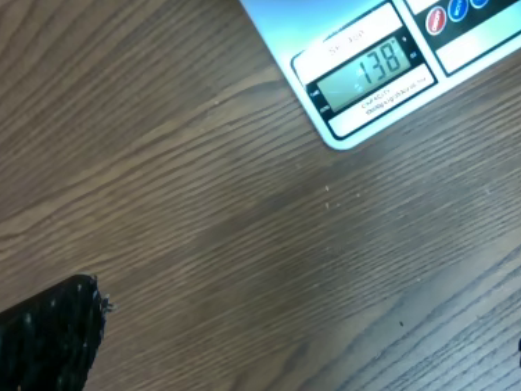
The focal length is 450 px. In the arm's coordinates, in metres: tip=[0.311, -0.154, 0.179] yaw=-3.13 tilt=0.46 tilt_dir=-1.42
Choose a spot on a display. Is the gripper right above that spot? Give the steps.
Display: pixel (370, 71)
Going straight down, the gripper lands at: (340, 196)
Offset right in the picture ≈ 0.017 m
Offset up in the picture ≈ 0.075 m
Picture right, in the arm's axes = (cos(yaw), sin(yaw)) = (cos(-3.13), sin(-3.13)) = (-1.000, -0.012)
Picture up, in the arm's axes = (-sin(yaw), cos(yaw)) = (0.012, -1.000)
Move = offset right * picture right + offset up * picture up = 0.017 * (-1.000, -0.012) + 0.075 * (0.012, -1.000) = (-0.016, -0.075) m
Target = tip + move = (0.311, -0.154) + (-0.016, -0.075) = (0.295, -0.229) m
Distance to move = sqrt((-0.016)^2 + (-0.075)^2) = 0.077 m
Lined up (within 0.02 m)? 0.077 >= 0.02, so no
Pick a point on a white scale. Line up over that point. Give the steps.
White scale: pixel (380, 32)
Going straight down, the gripper lands at: (340, 196)
Offset right in the picture ≈ 0.022 m
Offset up in the picture ≈ 0.097 m
Picture right, in the arm's axes = (cos(yaw), sin(yaw)) = (cos(-3.13), sin(-3.13)) = (-1.000, -0.012)
Picture up, in the arm's axes = (-sin(yaw), cos(yaw)) = (0.012, -1.000)
Move = offset right * picture right + offset up * picture up = 0.022 * (-1.000, -0.012) + 0.097 * (0.012, -1.000) = (-0.021, -0.097) m
Target = tip + move = (0.311, -0.154) + (-0.021, -0.097) = (0.290, -0.251) m
Distance to move = sqrt((-0.021)^2 + (-0.097)^2) = 0.099 m
Lined up already (within 0.02 m)? 0.099 >= 0.02, so no
